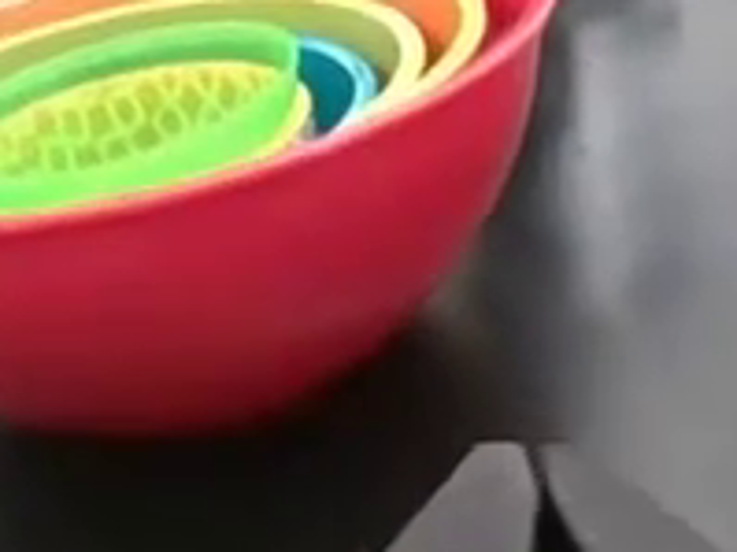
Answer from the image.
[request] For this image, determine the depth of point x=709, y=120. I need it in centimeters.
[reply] 49.8
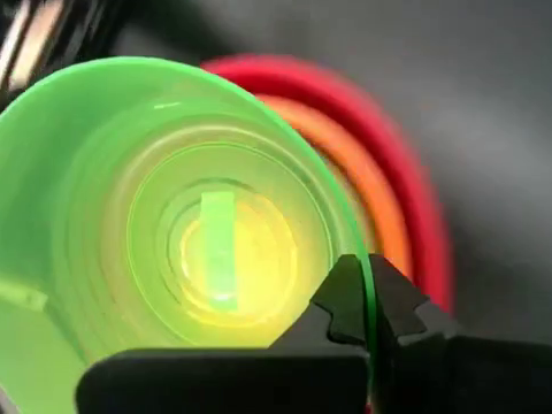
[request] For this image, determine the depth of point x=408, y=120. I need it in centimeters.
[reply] 29.9
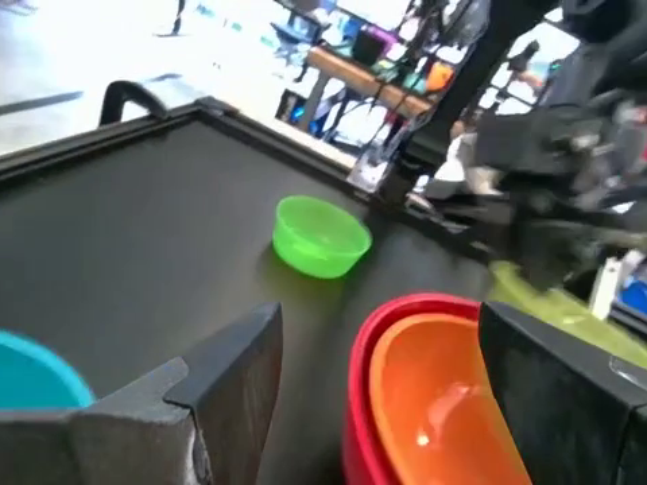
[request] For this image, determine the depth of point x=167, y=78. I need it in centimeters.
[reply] 342.1
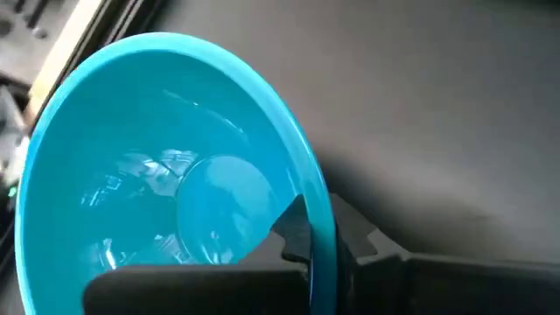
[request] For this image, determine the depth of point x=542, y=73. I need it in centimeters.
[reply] 13.5
